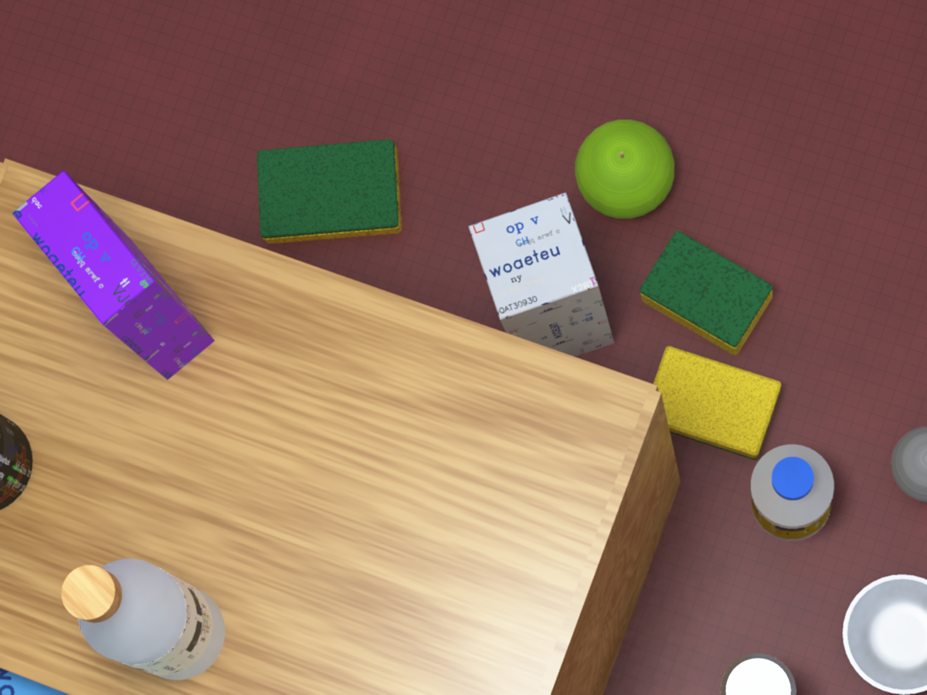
the sponge at <716, 401> to the spot at pixel <416, 622> depth separation (cm): 36
nearest to cam (the spot at pixel <25, 316>|the spot at pixel <263, 118>): spot at pixel <25, 316>
dist the box at <112, 276> to the bottle at <145, 618> (cm): 20
